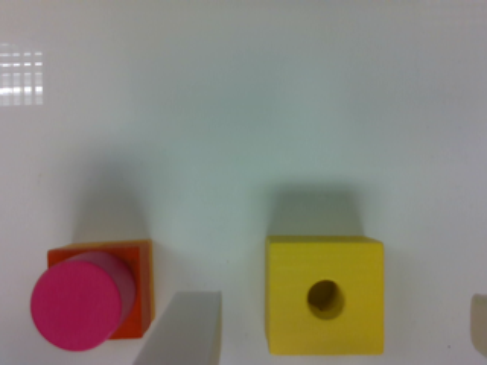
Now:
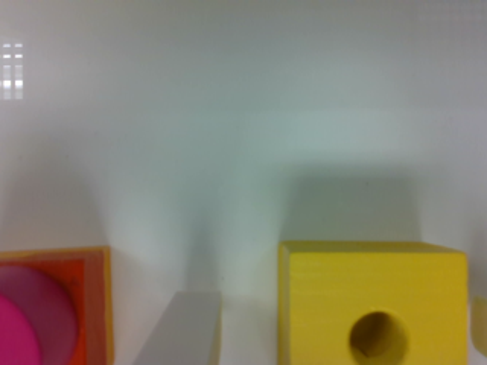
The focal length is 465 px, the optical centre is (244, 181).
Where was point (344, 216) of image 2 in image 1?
[310, 218]
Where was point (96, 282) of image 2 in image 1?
[145, 262]
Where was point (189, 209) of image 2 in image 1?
[204, 213]
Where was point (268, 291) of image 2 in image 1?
[258, 269]
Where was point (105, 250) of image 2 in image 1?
[149, 241]
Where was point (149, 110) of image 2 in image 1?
[177, 146]
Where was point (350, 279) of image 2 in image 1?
[308, 259]
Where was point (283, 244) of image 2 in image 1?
[268, 237]
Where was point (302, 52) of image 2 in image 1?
[281, 106]
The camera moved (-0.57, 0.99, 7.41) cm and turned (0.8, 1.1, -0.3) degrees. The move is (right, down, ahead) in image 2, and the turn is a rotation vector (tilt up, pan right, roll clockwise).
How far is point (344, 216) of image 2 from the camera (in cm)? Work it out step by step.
Same point in image 1: (310, 218)
Lens distortion: small
Corrected for the turn = (310, 218) rotated by (-0.8, -1.1, 0.3) degrees = (301, 225)
Shift in x = 301 - 344 = -43 px
Pixels from centre = 301 - 244 = 57 px
Depth = (focal length · move right - pixels from centre · move ahead) / shift = (465 · (-0.57) - 57 · 7.41) / (-43) = (-265.05 - 422.37) / (-43) = -687.42 / (-43) = 16.0 cm
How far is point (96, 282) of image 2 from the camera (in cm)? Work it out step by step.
Same point in image 1: (145, 262)
Lens distortion: small
Corrected for the turn = (145, 262) rotated by (-0.8, -1.1, 0.3) degrees = (135, 269)
Shift in x = 135 - 96 = 39 px
Pixels from centre = 135 - 244 = -109 px
Depth = (focal length · move right - pixels from centre · move ahead) / shift = (465 · (-0.57) - (-109) · 7.41) / 39 = (-265.05 - (-807.69)) / 39 = 542.64 / 39 = 13.9 cm
